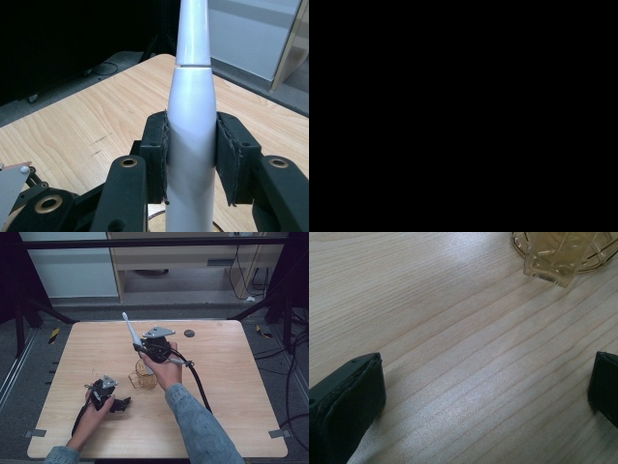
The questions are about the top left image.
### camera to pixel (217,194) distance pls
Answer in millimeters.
261mm or so.

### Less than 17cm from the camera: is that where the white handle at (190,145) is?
Yes.

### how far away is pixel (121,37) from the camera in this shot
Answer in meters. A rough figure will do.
1.58m or so.

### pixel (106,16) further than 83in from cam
No.

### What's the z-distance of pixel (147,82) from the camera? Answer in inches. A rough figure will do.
It's 18in away.

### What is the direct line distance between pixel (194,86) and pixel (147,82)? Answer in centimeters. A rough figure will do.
My estimate is 37cm.

